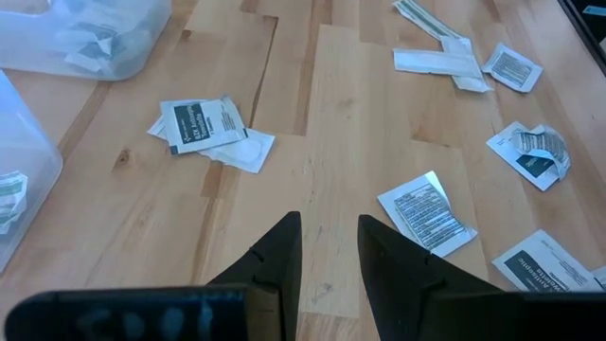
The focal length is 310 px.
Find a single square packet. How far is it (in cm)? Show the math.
Location: (426, 210)
Edges: (403, 184), (452, 251)
Size in pixels = sqrt((452 - 403)^2 + (251 - 184)^2) = 83 px
True size: about 5.6 cm
Depth = focal length * true size / size in pixels = 310 * 5.6 / 83 = 20.9 cm
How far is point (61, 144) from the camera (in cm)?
21.7
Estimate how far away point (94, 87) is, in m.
0.25
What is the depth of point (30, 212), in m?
0.19
